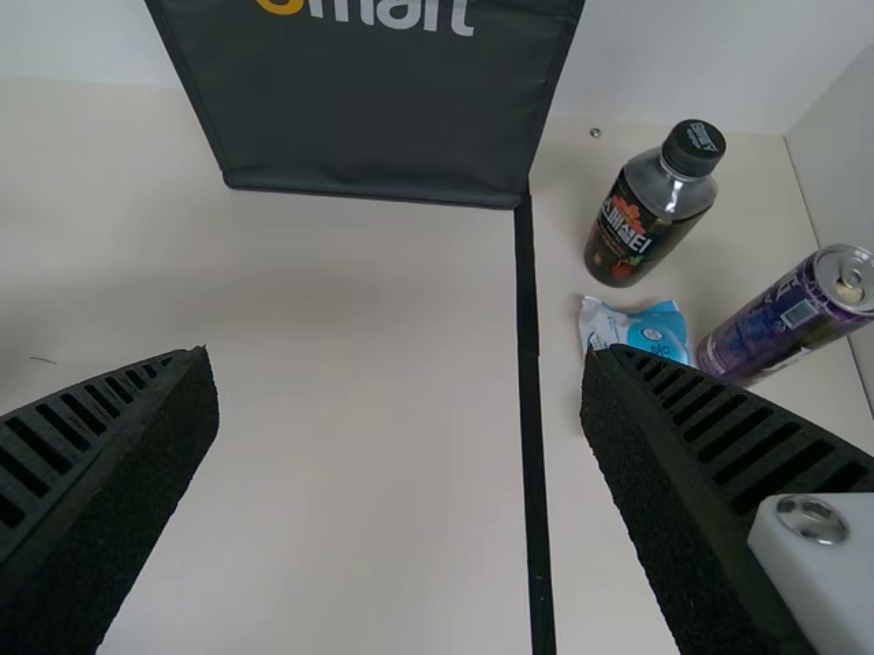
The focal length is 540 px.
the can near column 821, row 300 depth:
35 cm.
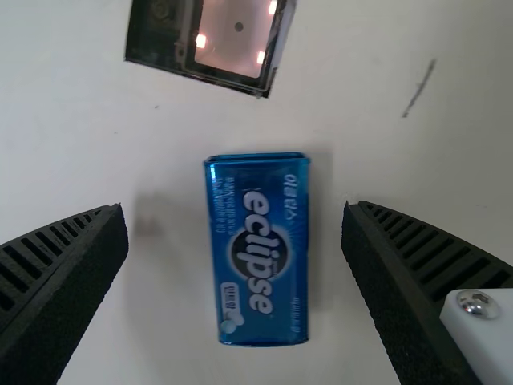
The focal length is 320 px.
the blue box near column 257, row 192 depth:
11 cm.
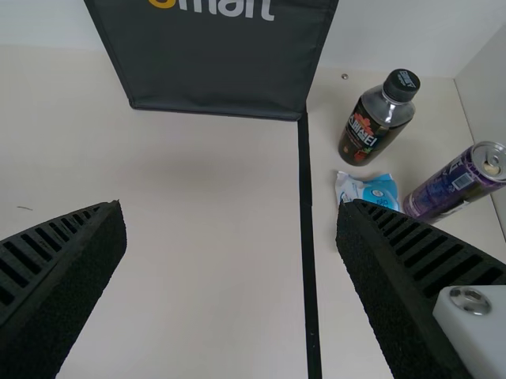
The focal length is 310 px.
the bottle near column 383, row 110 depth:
40 cm.
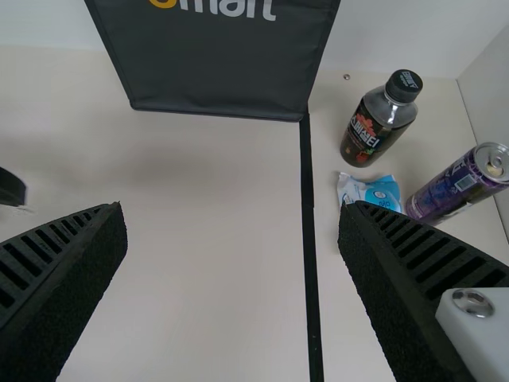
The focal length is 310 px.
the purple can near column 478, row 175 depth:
35 cm.
